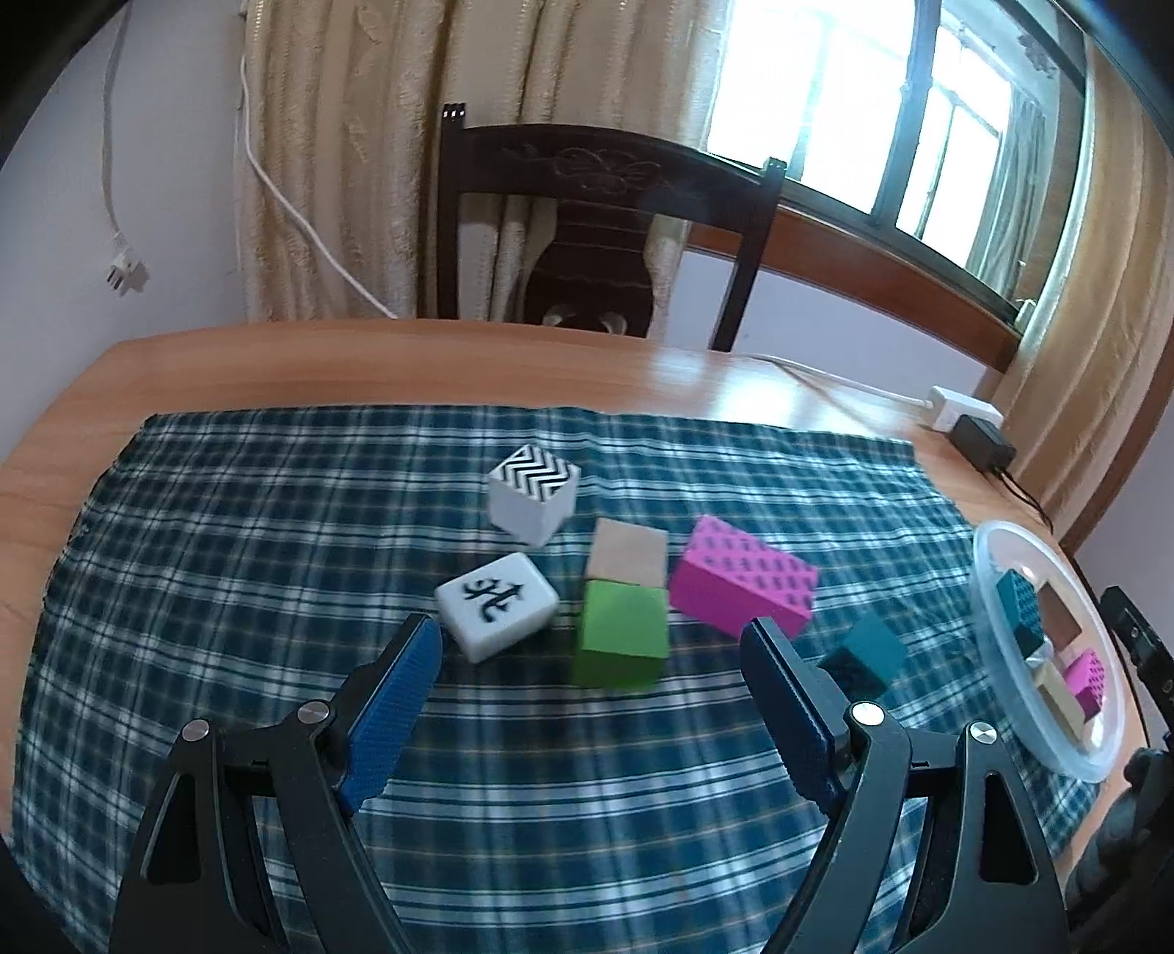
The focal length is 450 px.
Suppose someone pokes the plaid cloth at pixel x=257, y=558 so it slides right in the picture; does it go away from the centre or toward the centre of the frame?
Toward the centre

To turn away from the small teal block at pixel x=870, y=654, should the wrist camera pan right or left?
Left

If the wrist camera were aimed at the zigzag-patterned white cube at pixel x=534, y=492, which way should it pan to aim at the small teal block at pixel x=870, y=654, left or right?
Right

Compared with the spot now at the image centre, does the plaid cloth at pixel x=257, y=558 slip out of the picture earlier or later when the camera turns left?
Later

